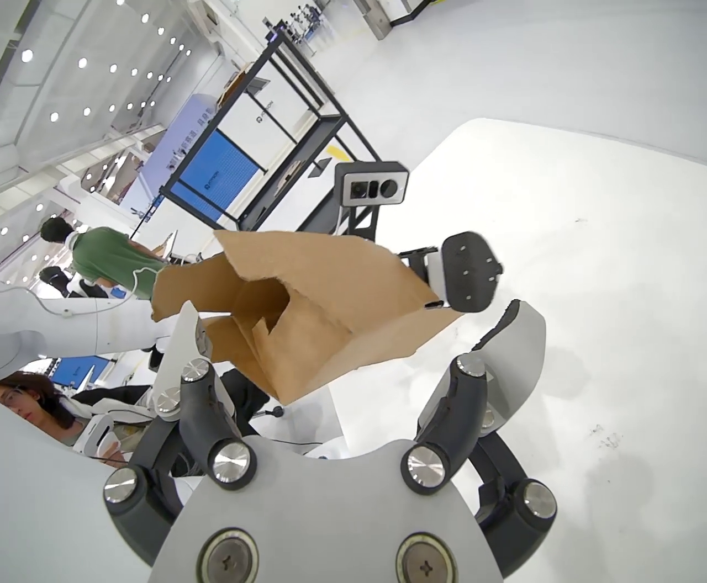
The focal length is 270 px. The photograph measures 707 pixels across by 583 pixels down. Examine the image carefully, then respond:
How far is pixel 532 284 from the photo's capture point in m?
0.336

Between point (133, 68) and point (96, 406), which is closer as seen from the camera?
point (96, 406)

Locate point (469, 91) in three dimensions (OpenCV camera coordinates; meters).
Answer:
(0.875, -1.287, 1.739)

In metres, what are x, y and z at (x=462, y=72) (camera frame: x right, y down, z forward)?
(0.923, -1.584, 1.922)

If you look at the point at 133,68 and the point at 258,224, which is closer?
the point at 258,224

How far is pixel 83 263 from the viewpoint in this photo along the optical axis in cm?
163.1

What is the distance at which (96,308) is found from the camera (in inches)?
13.72

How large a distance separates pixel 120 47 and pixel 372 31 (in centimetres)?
380.6

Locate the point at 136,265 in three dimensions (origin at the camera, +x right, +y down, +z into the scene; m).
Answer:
(-1.396, -0.079, 1.737)

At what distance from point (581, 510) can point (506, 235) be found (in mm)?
337

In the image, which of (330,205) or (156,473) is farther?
(330,205)

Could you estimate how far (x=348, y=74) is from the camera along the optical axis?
3711 mm

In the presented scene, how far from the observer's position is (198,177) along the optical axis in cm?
357.3

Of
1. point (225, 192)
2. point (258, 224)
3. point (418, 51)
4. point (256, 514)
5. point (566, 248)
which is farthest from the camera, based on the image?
point (225, 192)

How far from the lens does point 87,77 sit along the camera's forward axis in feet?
11.372

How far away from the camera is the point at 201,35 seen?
427.3cm

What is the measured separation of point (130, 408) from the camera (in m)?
0.873

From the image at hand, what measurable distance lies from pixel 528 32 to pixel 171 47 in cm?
547.8

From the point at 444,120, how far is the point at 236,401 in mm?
2059

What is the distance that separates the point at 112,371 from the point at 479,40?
5.540 meters

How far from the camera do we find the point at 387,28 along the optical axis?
3383 millimetres

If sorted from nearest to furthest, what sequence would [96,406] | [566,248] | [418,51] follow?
[566,248] < [96,406] < [418,51]

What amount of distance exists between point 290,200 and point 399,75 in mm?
1770
